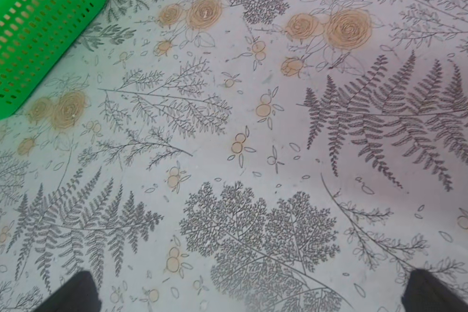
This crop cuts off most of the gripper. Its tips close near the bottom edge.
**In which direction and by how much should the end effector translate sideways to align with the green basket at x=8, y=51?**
238 mm left

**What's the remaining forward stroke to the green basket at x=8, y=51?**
approx. 237 mm

